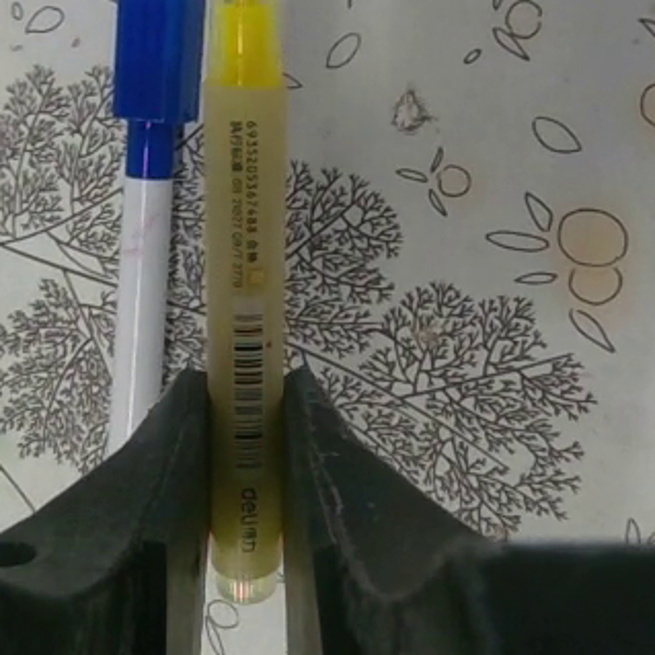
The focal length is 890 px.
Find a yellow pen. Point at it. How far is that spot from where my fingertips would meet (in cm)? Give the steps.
Where the fingertips would meet: pixel (245, 390), depth ≈ 14.9 cm
Yellow pen: pixel (245, 66), depth ≈ 11.1 cm
Ahead = object depth - fingertip depth = 11.1 - 14.9 = -3.8 cm
Right of the fingertips ≈ 0.0 cm
Down from the fingertips ≈ -4.5 cm
Distance = √(ahead² + right² + down²) = √((-3.8)² + 0.0² + (-4.5)²) = 5.9 cm
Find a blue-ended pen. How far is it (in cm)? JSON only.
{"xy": [161, 5], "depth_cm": 15.3}
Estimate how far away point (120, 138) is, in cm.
17.2
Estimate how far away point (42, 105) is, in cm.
17.6
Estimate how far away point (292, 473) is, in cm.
10.8
